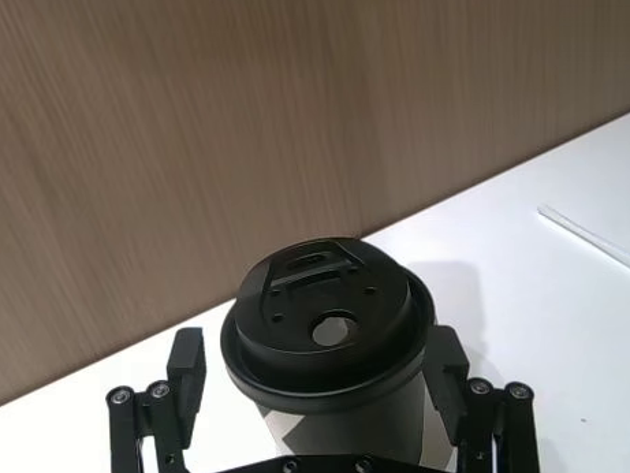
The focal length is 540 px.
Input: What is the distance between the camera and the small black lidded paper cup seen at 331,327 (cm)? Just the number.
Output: 20.5
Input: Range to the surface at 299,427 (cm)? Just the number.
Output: 20.3
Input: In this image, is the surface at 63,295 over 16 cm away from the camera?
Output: yes
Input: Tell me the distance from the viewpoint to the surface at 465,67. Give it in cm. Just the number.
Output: 43.4
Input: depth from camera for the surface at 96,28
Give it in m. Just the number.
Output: 0.298
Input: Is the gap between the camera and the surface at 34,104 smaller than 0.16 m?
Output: no
